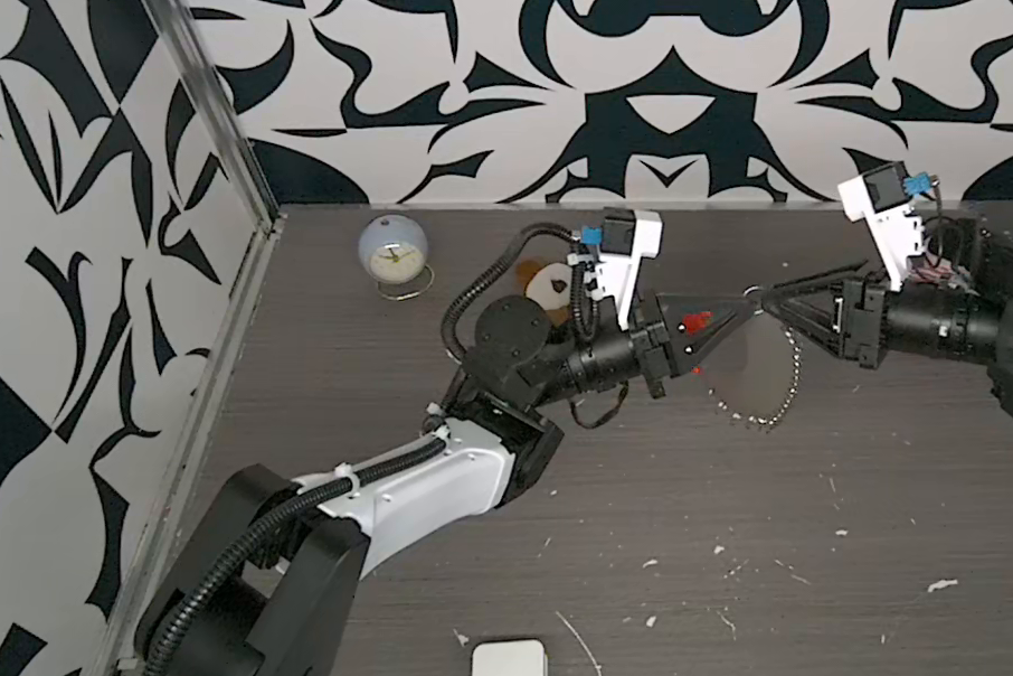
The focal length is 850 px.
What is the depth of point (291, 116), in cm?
116.4
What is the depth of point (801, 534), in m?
0.928
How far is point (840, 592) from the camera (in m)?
0.887
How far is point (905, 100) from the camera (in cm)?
116.6
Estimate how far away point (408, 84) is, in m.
1.132
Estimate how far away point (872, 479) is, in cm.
97.2
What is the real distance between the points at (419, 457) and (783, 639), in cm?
47.4
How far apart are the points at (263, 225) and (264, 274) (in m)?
0.108
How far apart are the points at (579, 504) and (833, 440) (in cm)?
30.8
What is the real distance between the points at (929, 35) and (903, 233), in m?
0.558
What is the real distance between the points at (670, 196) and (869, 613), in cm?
65.3
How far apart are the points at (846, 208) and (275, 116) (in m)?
0.852
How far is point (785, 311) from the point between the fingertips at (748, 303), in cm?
4.1
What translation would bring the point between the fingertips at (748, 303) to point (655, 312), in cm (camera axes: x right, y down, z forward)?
-7.9, 0.7, -4.1
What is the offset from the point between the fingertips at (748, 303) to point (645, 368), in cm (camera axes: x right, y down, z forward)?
-8.7, 5.1, -4.2
